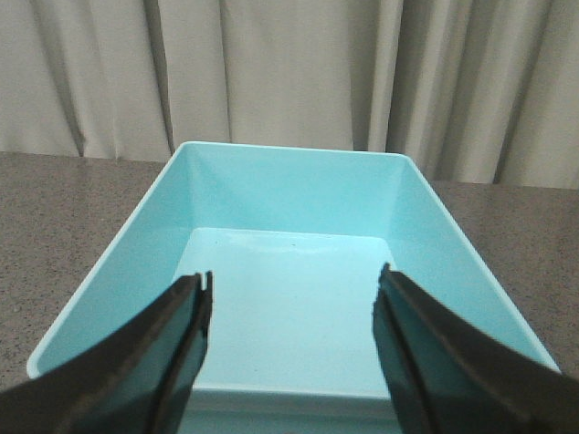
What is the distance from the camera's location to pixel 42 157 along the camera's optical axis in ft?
2.202

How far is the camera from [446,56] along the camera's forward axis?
0.621 m

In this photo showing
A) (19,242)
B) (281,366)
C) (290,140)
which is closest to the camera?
(281,366)

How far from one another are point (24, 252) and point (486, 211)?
551mm

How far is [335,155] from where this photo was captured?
0.467 meters

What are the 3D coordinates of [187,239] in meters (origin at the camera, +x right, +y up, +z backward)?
(-0.108, -0.024, -0.479)

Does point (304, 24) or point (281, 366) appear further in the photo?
point (304, 24)

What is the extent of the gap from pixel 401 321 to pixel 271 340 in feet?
0.889

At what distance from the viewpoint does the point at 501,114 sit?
2.104 feet

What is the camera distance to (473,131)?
66.8cm

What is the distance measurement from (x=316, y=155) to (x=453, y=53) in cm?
30.6

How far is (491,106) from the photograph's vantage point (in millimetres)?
638

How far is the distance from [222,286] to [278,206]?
120 mm

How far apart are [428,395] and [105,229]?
473 mm

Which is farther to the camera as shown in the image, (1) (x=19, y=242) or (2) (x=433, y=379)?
(1) (x=19, y=242)

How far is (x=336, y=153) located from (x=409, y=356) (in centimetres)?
38.2

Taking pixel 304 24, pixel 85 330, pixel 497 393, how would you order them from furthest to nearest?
pixel 304 24 > pixel 85 330 > pixel 497 393

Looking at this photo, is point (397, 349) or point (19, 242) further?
point (19, 242)

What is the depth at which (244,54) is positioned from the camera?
2.031 ft

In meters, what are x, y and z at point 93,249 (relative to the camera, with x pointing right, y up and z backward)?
(-0.201, -0.033, -0.464)

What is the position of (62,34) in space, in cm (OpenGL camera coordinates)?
(-30.8, 24.8, -60.2)

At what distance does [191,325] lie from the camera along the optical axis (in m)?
0.106

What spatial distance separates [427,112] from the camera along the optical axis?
2.116 feet
